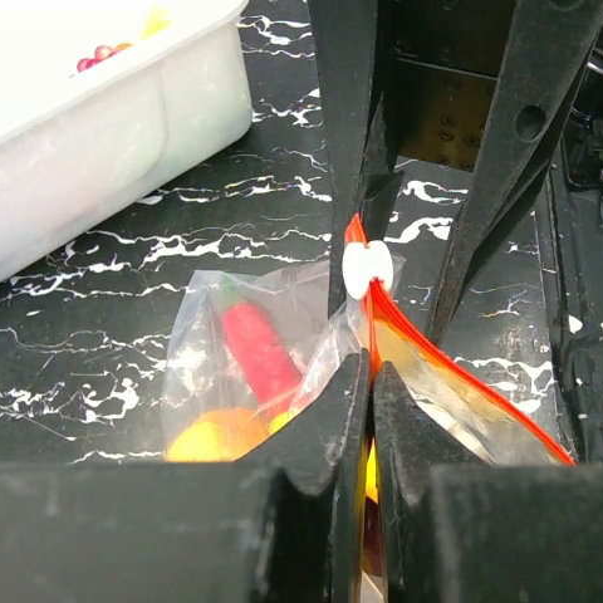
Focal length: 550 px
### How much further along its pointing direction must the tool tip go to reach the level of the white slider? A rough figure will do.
0.03 m

